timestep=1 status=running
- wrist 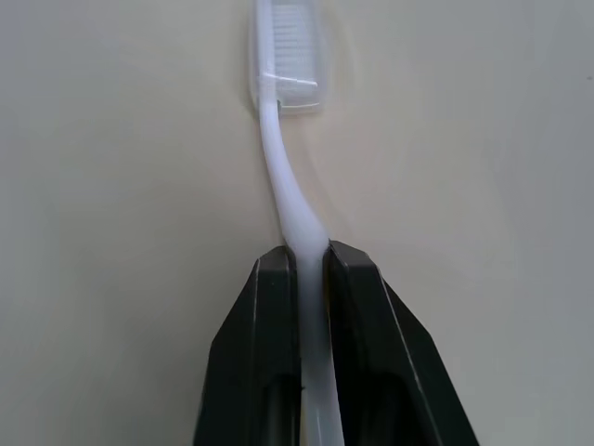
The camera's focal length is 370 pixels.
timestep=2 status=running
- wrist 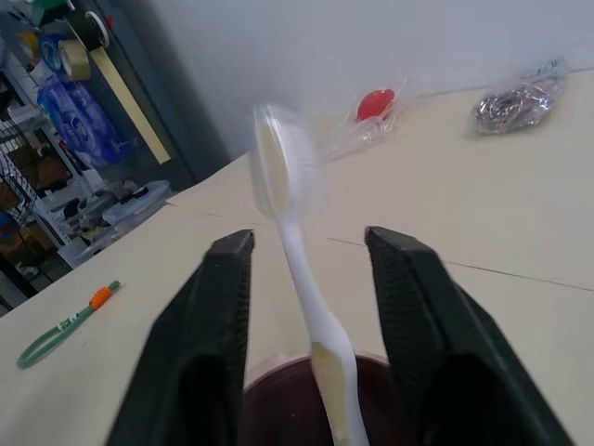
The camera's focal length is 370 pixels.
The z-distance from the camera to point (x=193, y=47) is 95.0 cm.
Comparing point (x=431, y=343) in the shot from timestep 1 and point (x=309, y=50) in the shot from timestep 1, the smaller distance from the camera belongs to point (x=431, y=343) in the shot from timestep 1.
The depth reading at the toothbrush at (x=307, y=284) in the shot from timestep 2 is 13.6 cm.
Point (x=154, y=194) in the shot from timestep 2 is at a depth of 108.3 cm.
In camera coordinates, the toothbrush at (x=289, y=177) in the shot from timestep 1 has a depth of 9.7 cm.
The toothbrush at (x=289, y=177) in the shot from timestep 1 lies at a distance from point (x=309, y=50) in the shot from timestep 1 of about 4.3 cm.
